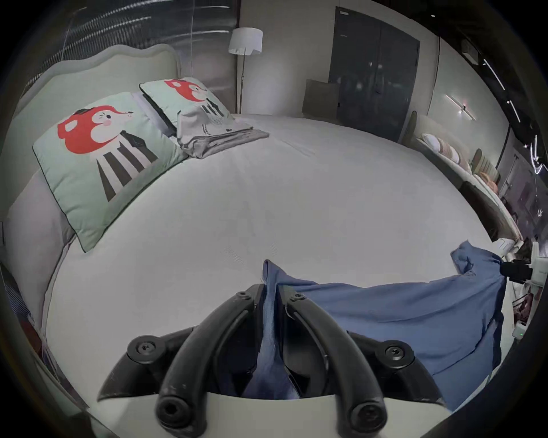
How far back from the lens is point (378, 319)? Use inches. Approximately 6 in.
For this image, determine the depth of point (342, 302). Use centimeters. Approximately 16 cm.
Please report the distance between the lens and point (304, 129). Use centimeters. Approximately 74 cm.
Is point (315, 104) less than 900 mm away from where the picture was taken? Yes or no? No.
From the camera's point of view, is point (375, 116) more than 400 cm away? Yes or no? No.
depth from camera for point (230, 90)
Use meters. Approximately 1.75 m.
